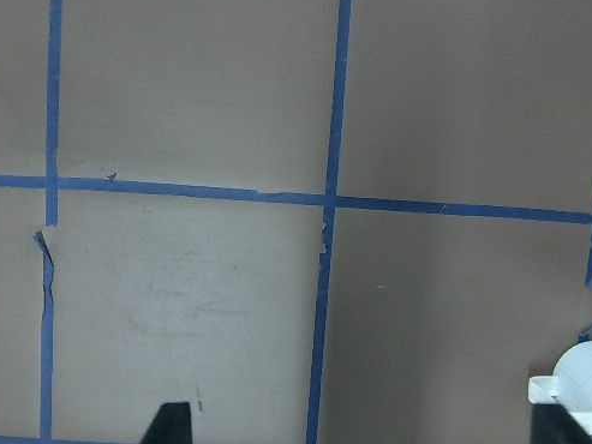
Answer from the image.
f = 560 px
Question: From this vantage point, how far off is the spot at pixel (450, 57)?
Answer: Its depth is about 19in.

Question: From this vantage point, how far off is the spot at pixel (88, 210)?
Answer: Its depth is about 19in.

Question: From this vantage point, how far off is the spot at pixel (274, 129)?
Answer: Its depth is about 19in.

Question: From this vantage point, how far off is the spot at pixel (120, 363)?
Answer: Its depth is about 20in.

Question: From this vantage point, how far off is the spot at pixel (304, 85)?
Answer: Its depth is about 19in.

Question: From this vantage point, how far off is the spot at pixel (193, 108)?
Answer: Its depth is about 19in.

